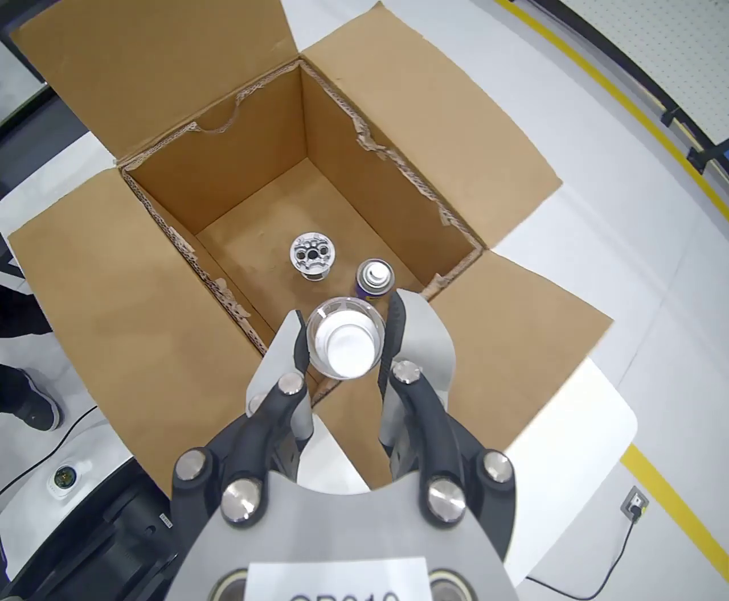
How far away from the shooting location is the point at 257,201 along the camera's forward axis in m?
0.420

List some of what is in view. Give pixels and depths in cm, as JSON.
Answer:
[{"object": "white cap", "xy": [347, 346], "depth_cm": 10.0}, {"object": "purple spray can", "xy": [375, 278], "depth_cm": 30.7}]

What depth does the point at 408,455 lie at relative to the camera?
0.245 feet

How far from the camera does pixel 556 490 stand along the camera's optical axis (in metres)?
0.384

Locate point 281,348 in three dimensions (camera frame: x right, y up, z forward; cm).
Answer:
(-2.7, -1.9, 10.1)

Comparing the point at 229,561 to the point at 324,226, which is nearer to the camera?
the point at 229,561

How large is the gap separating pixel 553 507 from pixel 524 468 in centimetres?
7.6

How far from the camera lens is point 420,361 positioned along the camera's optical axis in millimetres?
88

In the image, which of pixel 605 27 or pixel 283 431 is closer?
pixel 283 431

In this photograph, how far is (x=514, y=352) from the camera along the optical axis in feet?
0.709

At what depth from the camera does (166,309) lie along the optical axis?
230mm

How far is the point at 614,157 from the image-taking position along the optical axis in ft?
4.355

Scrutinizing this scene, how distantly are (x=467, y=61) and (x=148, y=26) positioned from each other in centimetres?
174.5

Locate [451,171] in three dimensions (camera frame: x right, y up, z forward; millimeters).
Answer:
(102, 133, 287)

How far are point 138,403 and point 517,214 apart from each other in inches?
15.16

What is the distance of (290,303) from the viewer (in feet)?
1.301

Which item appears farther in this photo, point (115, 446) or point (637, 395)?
point (637, 395)

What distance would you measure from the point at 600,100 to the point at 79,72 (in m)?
2.223
